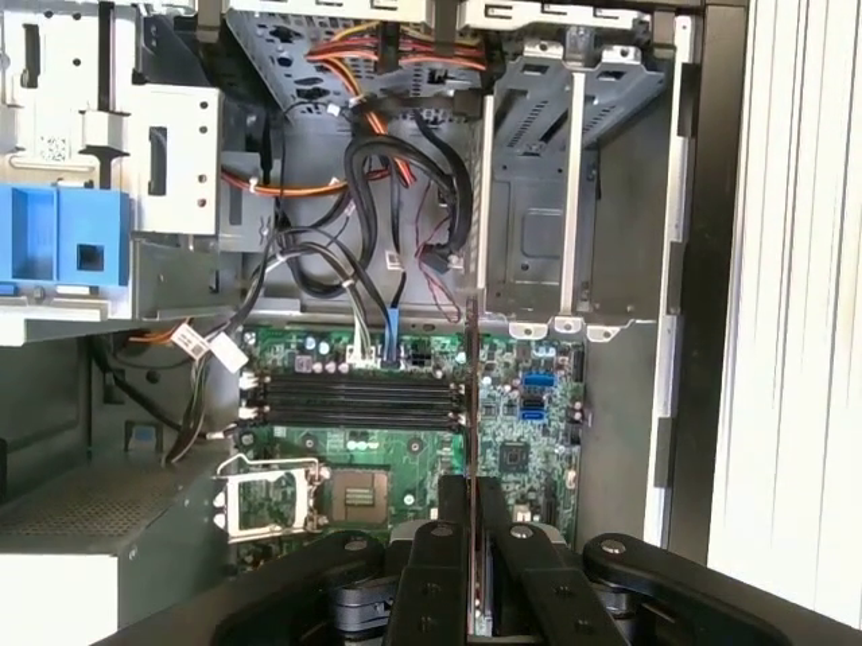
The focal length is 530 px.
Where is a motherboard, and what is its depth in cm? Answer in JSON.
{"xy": [384, 423], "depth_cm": 37.2}
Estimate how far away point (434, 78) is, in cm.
30.0
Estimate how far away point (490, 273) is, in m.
0.388
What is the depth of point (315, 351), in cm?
37.1
